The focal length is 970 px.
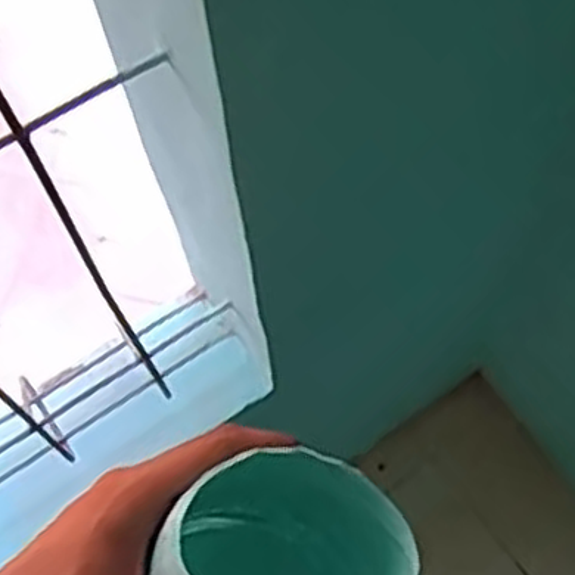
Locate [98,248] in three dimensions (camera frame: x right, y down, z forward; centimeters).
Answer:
(-35.9, -7.5, 186.3)

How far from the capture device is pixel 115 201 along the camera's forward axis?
6.186 ft

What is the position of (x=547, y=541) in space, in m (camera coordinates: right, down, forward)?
(0.389, 0.380, 1.447)

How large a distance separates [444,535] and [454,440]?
0.469ft

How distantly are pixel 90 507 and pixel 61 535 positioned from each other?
1.6cm

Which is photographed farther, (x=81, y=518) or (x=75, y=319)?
(x=75, y=319)

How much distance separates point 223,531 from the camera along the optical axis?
1.473 ft

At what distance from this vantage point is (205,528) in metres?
0.45

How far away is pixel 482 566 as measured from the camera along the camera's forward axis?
145.4 cm

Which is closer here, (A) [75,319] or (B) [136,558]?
(B) [136,558]

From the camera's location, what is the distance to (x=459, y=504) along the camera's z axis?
4.794ft

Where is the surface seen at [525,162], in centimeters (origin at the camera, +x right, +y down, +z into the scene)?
(21.9, -11.5, 88.2)

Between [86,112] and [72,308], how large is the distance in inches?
14.71

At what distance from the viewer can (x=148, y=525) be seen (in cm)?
36.8

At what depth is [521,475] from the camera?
145.9 cm

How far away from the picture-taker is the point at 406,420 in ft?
5.04

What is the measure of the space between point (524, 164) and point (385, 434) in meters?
0.74

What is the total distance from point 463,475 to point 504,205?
64.3cm

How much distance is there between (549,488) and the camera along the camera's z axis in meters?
1.45

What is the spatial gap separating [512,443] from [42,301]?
88.9cm
